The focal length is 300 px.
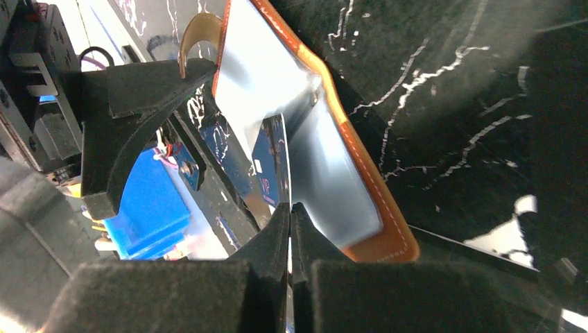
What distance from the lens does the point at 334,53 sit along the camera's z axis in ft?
0.417

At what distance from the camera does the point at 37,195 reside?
2.40 inches

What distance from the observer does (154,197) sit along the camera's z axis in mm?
467

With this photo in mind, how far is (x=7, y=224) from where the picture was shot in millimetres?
57

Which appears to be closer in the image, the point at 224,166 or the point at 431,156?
the point at 431,156

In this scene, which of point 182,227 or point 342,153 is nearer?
point 342,153

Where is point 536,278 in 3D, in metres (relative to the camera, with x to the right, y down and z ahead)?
(0.081, 0.036, 0.099)

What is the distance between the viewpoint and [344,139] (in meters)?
0.128

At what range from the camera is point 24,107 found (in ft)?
0.425

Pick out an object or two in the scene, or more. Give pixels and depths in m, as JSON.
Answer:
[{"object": "card holder", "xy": [374, 208], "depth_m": 0.123}, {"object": "dark card", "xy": [272, 163], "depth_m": 0.169}]

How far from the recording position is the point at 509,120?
0.285ft

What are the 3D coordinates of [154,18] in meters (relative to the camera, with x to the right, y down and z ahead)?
(-0.124, -0.135, 0.265)

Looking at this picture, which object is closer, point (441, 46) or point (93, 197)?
point (441, 46)

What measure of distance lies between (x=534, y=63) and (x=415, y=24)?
3.6 centimetres

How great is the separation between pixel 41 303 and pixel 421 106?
0.124 m

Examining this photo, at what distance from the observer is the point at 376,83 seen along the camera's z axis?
0.383ft

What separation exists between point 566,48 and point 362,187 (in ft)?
0.248

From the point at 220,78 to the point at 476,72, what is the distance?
0.153 meters
